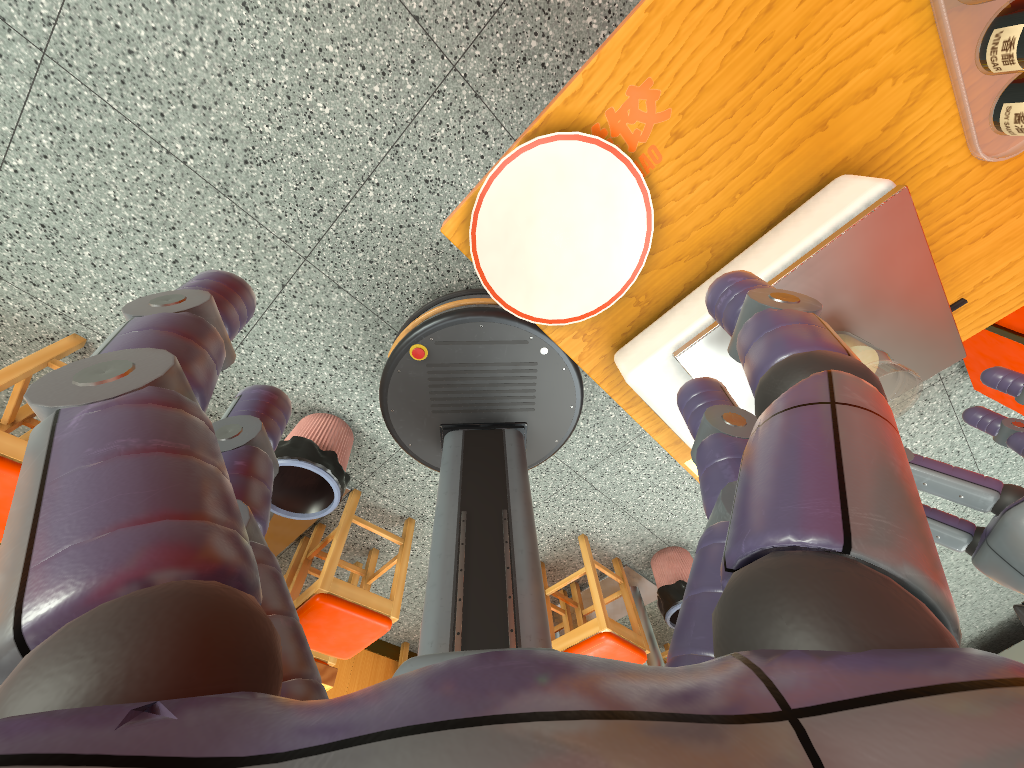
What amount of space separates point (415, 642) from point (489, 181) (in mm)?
2640

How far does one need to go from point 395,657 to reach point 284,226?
2321mm

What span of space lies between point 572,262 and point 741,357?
14.73 inches

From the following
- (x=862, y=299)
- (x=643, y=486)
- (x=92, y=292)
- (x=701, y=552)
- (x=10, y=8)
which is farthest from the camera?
(x=643, y=486)

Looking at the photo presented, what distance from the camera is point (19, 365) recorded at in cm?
108.2

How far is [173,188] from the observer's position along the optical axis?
1051 millimetres

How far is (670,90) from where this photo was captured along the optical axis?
1.263 feet

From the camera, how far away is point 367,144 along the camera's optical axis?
3.368 feet

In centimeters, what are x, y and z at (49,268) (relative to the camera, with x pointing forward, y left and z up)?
(113.6, 130.2, 32.5)

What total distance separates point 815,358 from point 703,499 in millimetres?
58

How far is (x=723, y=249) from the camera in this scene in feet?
1.54

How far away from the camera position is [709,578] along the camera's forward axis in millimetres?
92

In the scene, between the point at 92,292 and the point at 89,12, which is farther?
the point at 92,292

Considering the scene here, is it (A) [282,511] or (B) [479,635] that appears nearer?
(B) [479,635]

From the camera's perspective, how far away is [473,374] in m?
1.11

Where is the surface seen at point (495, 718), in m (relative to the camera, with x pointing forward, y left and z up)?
(0.027, 0.001, -0.023)

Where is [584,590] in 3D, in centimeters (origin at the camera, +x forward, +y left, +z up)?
(213.9, -38.4, -109.5)

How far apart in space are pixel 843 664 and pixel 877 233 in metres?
0.50

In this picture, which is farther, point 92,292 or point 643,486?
point 643,486

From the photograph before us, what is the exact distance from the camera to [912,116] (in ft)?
1.34

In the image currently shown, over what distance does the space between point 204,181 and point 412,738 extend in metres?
1.40

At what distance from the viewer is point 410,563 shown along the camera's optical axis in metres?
1.95

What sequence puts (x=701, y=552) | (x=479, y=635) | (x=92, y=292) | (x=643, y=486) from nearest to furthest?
1. (x=701, y=552)
2. (x=479, y=635)
3. (x=92, y=292)
4. (x=643, y=486)
